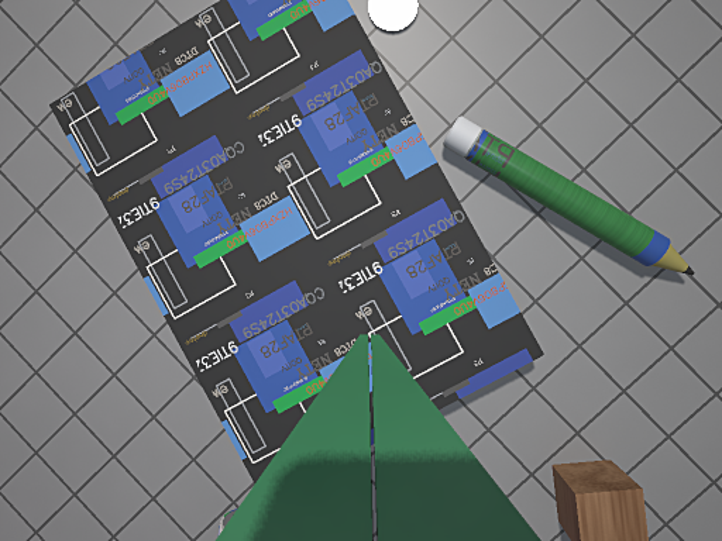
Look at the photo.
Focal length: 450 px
Straight-line distance, the book near (x=289, y=214) to the spot at pixel (x=537, y=89)?

Approx. 13.7 centimeters.

How far away from the viewer does the book near (x=289, y=214) sit?

Approx. 21.0 centimeters.

Give me the range from the camera to the cube near (x=600, y=502).

Approx. 19.6 centimeters.

Compute the depth of the marker near (x=563, y=196) in camera coordinates.

Approx. 20.7 centimeters.

Compute the depth of the coin near (x=392, y=14) in camera coordinates.

Approx. 22.4 centimeters.

